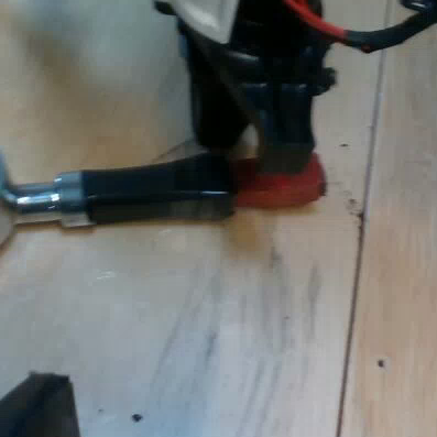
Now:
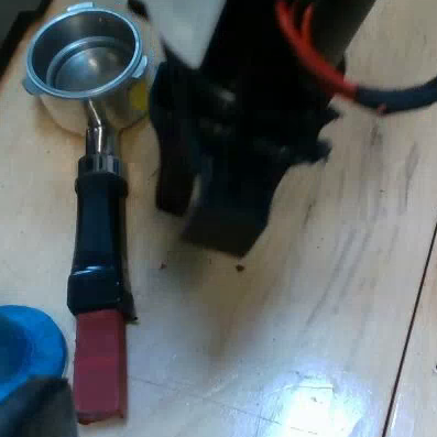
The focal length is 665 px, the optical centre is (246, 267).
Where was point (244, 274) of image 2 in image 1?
[143, 423]
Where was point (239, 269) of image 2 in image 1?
[136, 418]
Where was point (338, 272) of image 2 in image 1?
[249, 414]
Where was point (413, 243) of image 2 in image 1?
[325, 375]
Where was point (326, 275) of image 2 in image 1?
[236, 419]
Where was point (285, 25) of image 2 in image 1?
moved
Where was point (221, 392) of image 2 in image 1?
out of view
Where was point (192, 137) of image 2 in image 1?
moved
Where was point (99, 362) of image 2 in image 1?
out of view
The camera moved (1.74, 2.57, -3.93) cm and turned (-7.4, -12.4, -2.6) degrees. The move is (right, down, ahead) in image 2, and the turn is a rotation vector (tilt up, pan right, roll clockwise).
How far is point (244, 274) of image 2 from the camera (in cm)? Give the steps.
Match in image 1: (143, 423)
Lens distortion: small
Corrected for the turn = (143, 423) rotated by (7.4, 12.4, 2.6) degrees = (284, 332)
Disparity in y = 332 - 274 = 58 px
Pixels from centre = 332 - 267 = 65 px
Depth = (focal length * move down - pixels from centre * move ahead) / disparity = (665 * 2.57 - 65 * (-3.93)) / 58 = (1709.05 - (-255.45)) / 58 = 1964.5 / 58 = 33.9 cm
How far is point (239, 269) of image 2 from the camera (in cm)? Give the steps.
Match in image 1: (136, 418)
Lens distortion: small
Corrected for the turn = (136, 418) rotated by (7.4, 12.4, 2.6) degrees = (277, 326)
Disparity in y = 326 - 269 = 57 px
Pixels from centre = 326 - 267 = 59 px
Depth = (focal length * move down - pixels from centre * move ahead) / disparity = (665 * 2.57 - 59 * (-3.93)) / 57 = (1709.05 - (-231.87)) / 57 = 1940.92 / 57 = 34.1 cm
